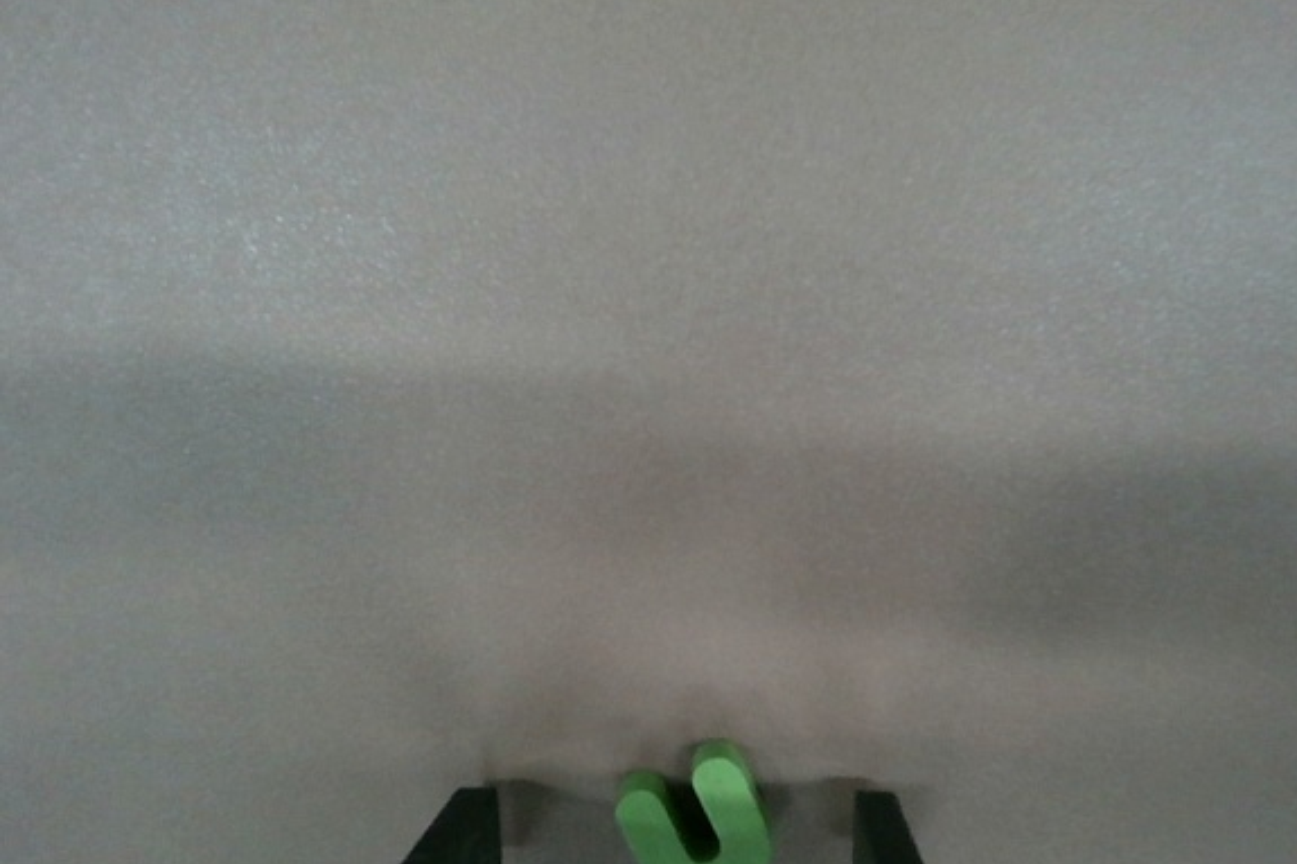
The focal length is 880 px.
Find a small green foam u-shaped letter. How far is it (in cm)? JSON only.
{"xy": [689, 860], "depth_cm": 14.8}
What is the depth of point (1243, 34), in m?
0.134
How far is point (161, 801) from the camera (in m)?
0.155
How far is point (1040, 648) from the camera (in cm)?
15.1
